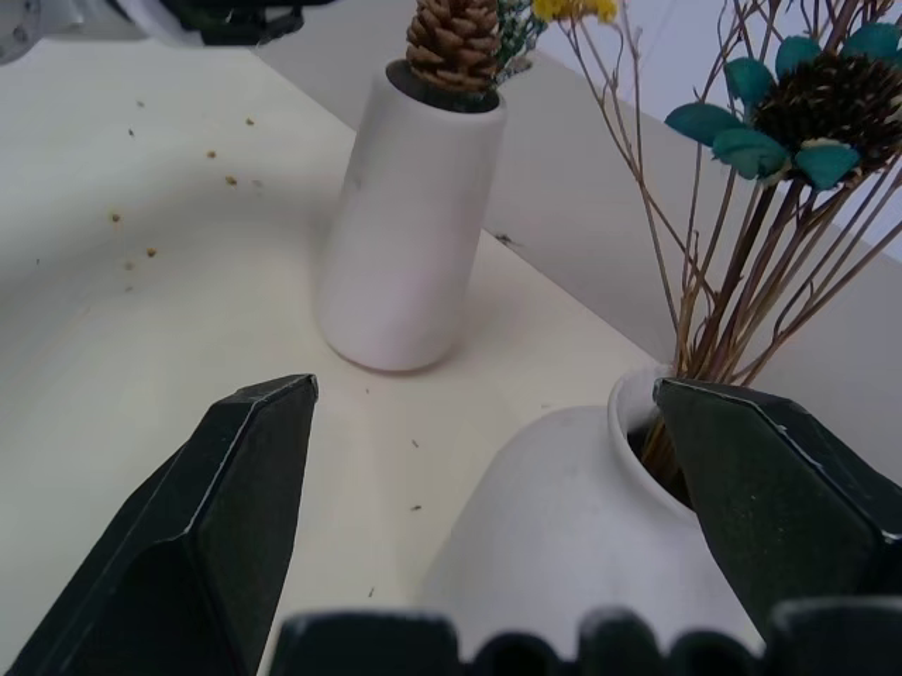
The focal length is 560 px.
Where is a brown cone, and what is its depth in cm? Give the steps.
Position in the image: (453, 34)
Opposite edges: (409, 46), (498, 46)
Apparent size = 498 - 409 = 89 px
Actual size ~ 3.6 cm
Distance = focal length * actual size / apparent size = 560 * 3.6 / 89 = 22.7 cm
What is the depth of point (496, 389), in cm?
34.0
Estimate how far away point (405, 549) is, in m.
0.249
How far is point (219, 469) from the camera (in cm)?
6.4
